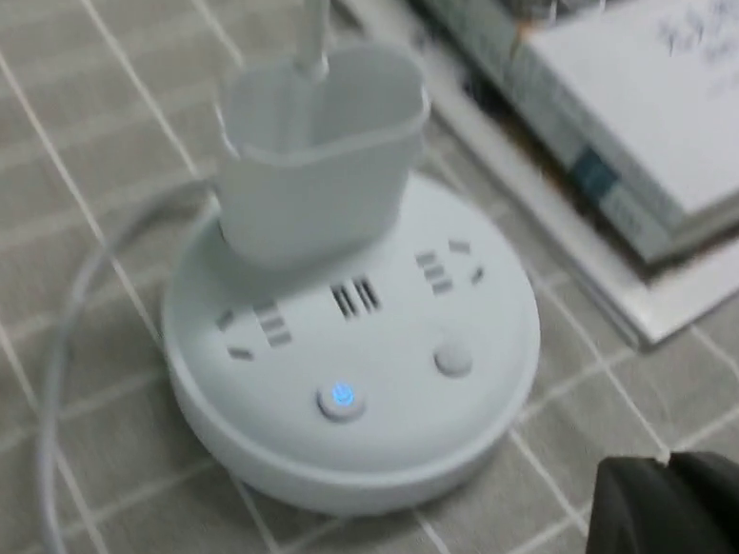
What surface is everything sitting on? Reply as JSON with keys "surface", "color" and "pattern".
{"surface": "cloth", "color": "grey-beige", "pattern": "white grid lines"}
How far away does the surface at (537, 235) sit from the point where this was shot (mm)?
About 373 mm.
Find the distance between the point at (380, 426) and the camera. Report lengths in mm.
About 284 mm.
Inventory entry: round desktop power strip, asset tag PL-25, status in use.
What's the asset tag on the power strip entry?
The asset tag is PL-25.
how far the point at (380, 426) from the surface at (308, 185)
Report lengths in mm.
About 83 mm.
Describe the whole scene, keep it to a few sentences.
A round, pale unit with sockets, two buttons and a lit blue power symbol is in the middle, with a cup-shaped holder at its back and a light cable curving down the left. Stacked books or papers are at the upper right, and a dark object pokes in at the lower right corner. The image is a bit blurry.
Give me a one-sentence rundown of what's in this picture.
A round white power strip with a holder cup on its back edge sits on a checked cloth, next to some books or papers.
